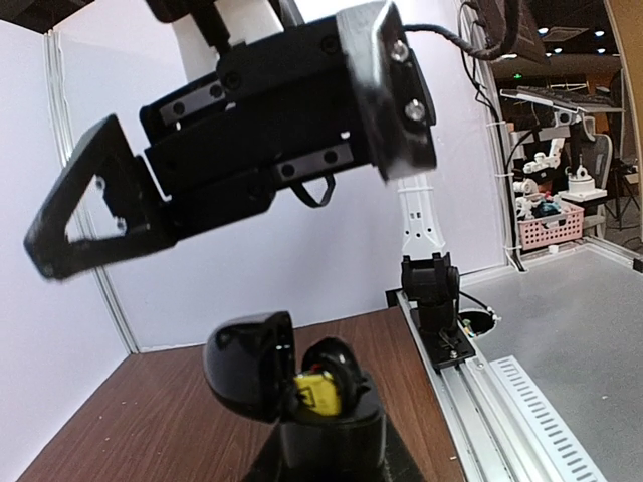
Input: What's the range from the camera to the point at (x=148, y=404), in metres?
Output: 0.530 m, roughly.
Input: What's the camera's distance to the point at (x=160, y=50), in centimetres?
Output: Around 63.1 cm.
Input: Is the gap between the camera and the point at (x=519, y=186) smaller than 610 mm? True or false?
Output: false
